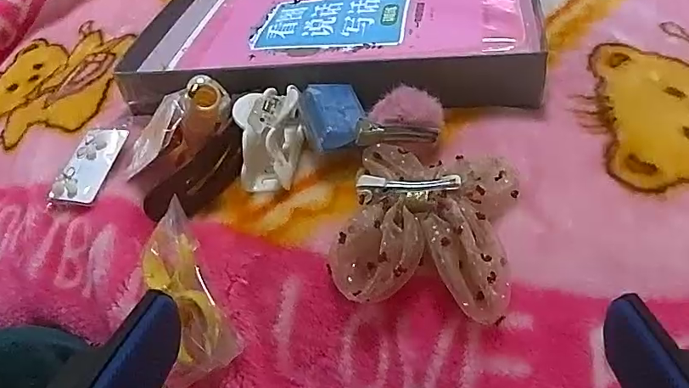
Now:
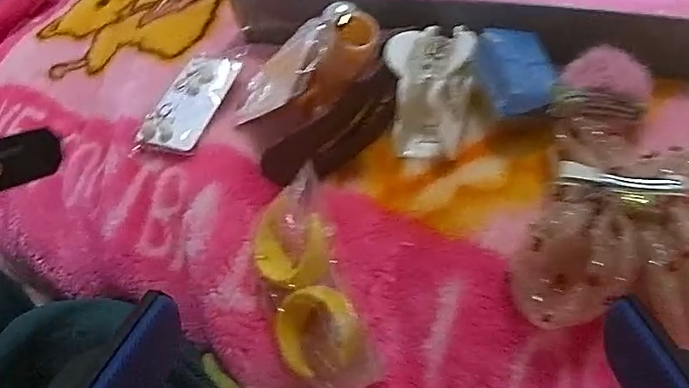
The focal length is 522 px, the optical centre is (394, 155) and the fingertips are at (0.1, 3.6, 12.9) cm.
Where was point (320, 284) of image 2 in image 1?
[191, 289]
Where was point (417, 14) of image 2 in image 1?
[260, 79]
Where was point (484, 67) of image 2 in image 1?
[309, 115]
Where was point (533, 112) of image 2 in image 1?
[348, 145]
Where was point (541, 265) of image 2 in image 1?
[347, 254]
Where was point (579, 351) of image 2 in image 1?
[392, 321]
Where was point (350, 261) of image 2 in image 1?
[214, 271]
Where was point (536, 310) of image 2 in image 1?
[349, 289]
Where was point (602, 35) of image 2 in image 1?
[402, 78]
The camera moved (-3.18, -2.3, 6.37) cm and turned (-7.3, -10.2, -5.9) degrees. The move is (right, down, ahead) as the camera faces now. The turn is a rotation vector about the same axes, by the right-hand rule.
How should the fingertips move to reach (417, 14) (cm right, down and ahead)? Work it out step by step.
Same point in image 1: (260, 79)
Lens distortion: too large to triangulate
Depth: about 25.6 cm
Right of the camera: about 1.2 cm
Down from the camera: about -7.1 cm
From the fingertips = (right, down, depth) - fingertips = (1.2, -7.1, 25.6) - (0.1, 3.6, 12.9) = (1.1, -10.7, 12.7) cm
If I closed now, would that point be between the fingertips? no
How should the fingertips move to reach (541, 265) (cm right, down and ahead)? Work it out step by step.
Same point in image 1: (347, 254)
Lens distortion: small
With the camera's turn undone = (347, 254) rotated by (7.3, 10.2, 5.9) degrees = (434, 186)
Shift in x = 434 - 541 = -107 px
Pixels from centre = 434 - 394 = 40 px
Depth = (focal length * move right - pixels from centre * move ahead) / shift = (522 * (-3.18) - 40 * 6.37) / (-107) = (-1659.96 - 254.8) / (-107) = -1914.76 / (-107) = 17.9 cm
Right of the camera: about 5.3 cm
Down from the camera: about 3.9 cm
From the fingertips = (right, down, depth) - fingertips = (5.3, 3.9, 17.9) - (0.1, 3.6, 12.9) = (5.2, 0.3, 5.0) cm
If I closed now, would that point be between the fingertips? no
